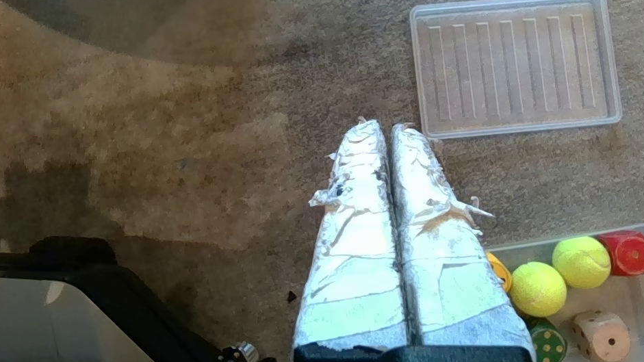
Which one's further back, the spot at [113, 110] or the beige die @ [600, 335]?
The spot at [113, 110].
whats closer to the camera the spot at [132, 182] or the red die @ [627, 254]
The red die @ [627, 254].
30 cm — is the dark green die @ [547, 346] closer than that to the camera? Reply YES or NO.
NO.
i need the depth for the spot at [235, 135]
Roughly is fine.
61 cm.
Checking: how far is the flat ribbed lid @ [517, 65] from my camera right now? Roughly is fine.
58 cm.
